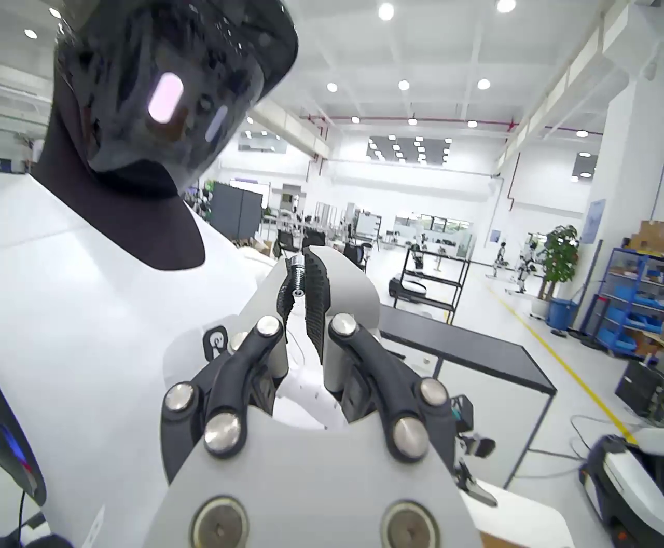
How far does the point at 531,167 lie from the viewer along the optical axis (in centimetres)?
553.9

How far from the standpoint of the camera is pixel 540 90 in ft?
14.549

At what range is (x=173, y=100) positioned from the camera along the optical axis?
197 millimetres

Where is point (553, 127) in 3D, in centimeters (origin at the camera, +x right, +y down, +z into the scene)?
(502.9, -292.1, 481.6)

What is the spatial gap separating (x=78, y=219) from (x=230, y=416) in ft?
0.801

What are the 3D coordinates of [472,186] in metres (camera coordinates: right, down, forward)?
(3.950, -2.005, 6.141)

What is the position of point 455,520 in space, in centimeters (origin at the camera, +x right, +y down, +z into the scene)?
(2.7, 4.9, 4.4)

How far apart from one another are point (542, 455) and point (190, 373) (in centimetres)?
234.6

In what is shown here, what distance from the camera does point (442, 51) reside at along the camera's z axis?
166.57 inches

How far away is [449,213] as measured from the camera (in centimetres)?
630.5

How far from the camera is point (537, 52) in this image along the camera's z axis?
3.786 metres

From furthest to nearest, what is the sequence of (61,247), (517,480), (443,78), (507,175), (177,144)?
1. (507,175)
2. (443,78)
3. (517,480)
4. (177,144)
5. (61,247)

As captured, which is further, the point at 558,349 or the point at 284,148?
the point at 284,148

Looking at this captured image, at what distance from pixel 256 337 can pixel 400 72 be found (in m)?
6.439

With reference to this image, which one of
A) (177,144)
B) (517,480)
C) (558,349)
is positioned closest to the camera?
(177,144)

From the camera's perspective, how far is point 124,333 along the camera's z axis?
7.56 inches

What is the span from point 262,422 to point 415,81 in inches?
264.03

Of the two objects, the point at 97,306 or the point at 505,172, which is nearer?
the point at 97,306

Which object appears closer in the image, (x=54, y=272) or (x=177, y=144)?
(x=54, y=272)

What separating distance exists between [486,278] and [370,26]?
224.78 inches

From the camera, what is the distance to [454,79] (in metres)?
4.826

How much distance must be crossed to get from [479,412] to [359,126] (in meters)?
7.313

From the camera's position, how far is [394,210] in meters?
6.602
